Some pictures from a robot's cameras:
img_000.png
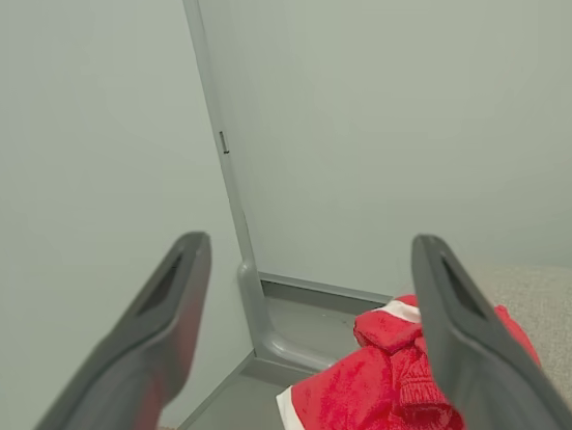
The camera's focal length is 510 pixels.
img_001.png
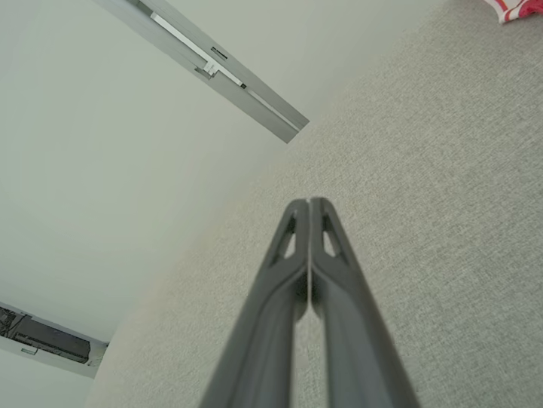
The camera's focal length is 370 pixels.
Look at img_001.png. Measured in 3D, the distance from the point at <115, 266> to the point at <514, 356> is 1.12 m.
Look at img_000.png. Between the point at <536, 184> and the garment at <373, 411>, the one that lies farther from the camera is the point at <536, 184>.
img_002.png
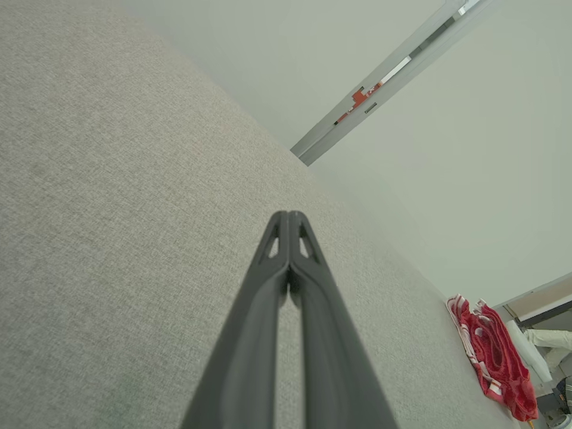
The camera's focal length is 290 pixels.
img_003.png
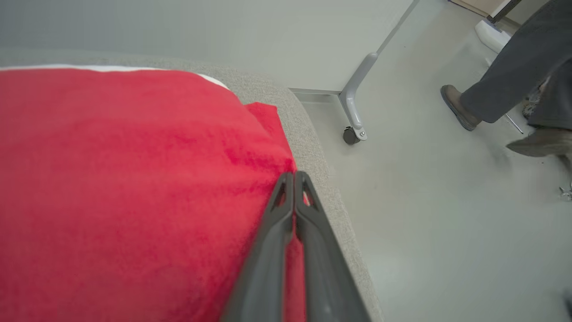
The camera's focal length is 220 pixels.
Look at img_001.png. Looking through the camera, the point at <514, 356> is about 0.16 m away.
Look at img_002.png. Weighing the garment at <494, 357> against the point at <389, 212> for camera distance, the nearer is the garment at <494, 357>.
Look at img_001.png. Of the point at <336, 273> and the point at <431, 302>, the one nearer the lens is the point at <336, 273>.
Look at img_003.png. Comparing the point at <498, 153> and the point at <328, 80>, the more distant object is the point at <498, 153>.
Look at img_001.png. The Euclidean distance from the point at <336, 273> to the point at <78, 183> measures 0.99 m.
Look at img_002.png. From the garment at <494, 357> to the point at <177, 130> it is 0.64 m.
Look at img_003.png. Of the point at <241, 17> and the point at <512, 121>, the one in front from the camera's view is the point at <241, 17>.
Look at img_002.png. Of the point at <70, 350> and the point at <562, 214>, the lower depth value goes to the point at <70, 350>.
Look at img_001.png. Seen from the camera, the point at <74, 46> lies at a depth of 0.73 m.
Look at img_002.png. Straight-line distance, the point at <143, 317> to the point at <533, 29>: 0.91 m.
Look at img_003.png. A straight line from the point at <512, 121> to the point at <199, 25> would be 1.81 m long.
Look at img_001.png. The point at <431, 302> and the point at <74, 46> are 0.80 m apart.
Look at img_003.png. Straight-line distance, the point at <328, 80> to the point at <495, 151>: 1.00 m.
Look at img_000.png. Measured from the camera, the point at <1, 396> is 0.53 m away.
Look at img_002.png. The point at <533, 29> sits 0.61 m from the camera.
